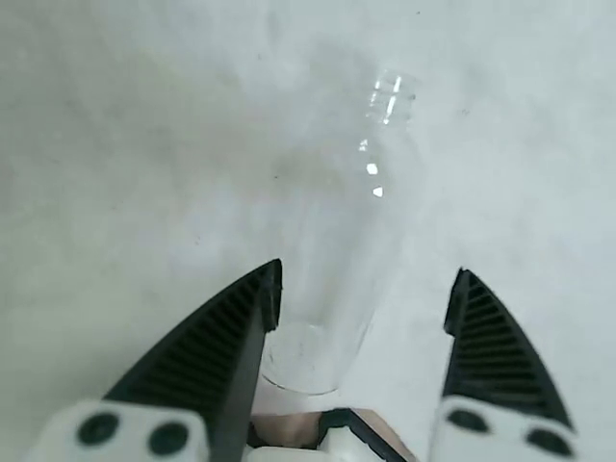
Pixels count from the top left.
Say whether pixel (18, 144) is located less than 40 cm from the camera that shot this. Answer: yes
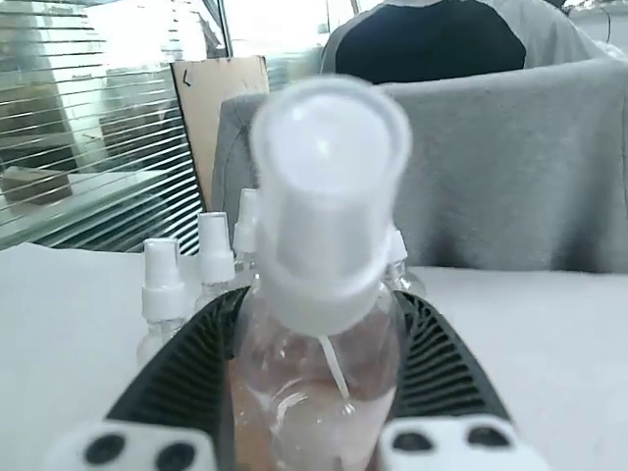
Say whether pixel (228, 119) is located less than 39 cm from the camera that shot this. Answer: no
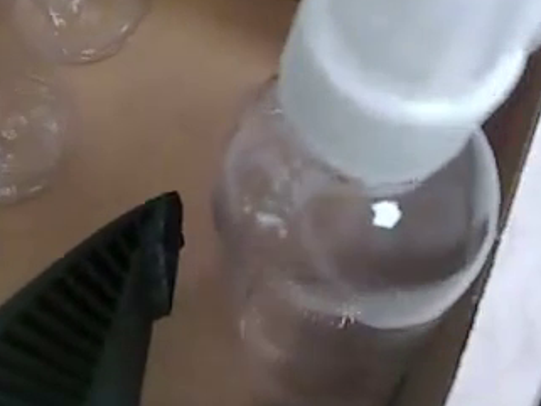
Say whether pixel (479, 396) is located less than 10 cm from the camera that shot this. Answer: no
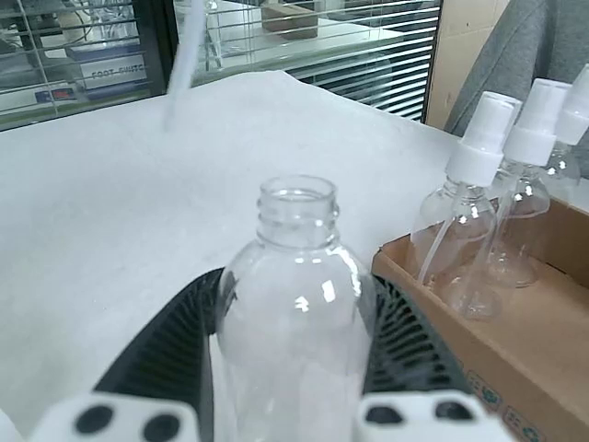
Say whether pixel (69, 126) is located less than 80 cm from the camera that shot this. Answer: yes
